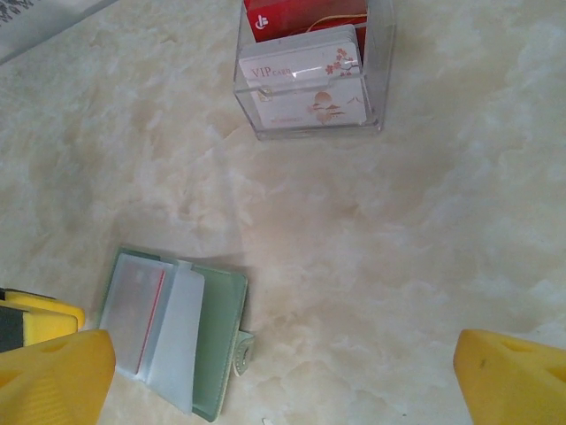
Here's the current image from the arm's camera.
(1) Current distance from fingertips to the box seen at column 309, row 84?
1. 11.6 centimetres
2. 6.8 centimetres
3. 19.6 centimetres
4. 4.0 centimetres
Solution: 3.
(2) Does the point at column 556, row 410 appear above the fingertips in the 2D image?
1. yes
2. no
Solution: 2.
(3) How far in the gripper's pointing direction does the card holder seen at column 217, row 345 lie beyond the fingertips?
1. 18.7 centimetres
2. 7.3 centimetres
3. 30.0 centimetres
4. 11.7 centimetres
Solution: 4.
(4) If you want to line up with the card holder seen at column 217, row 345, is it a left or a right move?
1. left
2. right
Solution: 1.
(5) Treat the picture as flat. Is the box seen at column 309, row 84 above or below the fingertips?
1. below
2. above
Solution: 2.
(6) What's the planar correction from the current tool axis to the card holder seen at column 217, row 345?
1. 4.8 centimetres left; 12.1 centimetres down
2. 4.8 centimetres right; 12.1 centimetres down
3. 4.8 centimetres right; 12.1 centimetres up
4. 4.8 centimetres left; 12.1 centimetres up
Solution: 1.
